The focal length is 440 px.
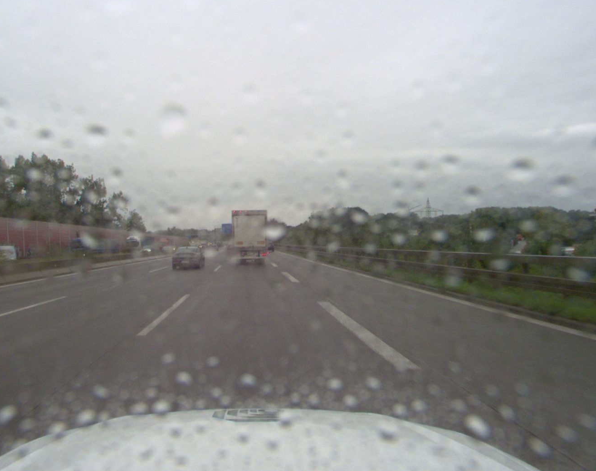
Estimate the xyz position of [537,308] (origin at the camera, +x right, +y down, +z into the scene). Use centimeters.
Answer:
(478, 147, 967)

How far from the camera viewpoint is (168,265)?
25.0 meters

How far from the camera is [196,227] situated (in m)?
30.3

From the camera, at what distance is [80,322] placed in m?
8.35

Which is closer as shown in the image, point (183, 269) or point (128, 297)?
point (128, 297)

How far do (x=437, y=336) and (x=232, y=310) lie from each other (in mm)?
4691

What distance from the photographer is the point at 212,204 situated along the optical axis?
30511 mm

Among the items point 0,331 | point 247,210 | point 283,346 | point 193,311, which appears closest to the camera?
point 283,346

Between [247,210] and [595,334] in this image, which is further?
[247,210]

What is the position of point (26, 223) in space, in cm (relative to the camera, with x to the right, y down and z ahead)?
(-3856, -172, 5776)

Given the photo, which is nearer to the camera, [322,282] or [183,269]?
[322,282]

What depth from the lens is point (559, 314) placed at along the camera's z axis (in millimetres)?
9020

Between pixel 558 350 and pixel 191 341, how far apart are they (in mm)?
5248

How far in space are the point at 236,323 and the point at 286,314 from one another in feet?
4.75

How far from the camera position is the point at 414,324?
8.52 meters

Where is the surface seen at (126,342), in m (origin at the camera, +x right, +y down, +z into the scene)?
(-2.76, 1.69, 6.68)

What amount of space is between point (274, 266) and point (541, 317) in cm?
2249

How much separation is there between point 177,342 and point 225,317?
7.99 ft

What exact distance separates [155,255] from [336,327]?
4420 cm

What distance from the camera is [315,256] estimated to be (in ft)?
135

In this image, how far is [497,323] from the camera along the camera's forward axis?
8.55 m

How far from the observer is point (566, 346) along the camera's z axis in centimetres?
679

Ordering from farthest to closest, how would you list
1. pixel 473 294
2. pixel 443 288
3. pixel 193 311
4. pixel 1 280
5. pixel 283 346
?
pixel 1 280
pixel 443 288
pixel 473 294
pixel 193 311
pixel 283 346
